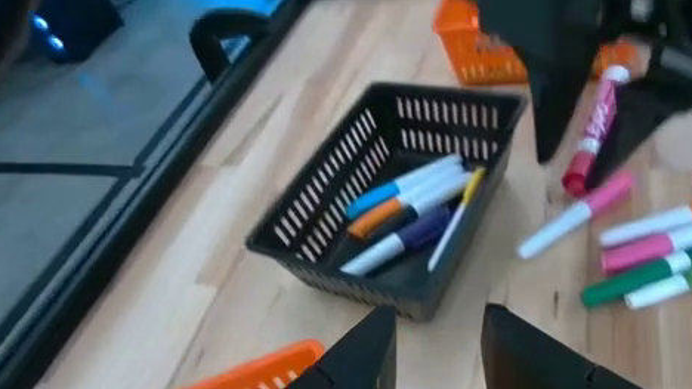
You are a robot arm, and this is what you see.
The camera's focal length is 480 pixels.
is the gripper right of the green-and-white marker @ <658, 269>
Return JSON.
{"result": false}
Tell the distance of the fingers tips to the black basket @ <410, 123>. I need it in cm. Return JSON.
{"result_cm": 25}
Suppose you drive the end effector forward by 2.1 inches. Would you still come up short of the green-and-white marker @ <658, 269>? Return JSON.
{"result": true}
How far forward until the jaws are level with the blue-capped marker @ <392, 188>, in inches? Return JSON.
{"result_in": 9}
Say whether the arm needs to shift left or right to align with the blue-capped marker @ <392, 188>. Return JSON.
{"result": "left"}
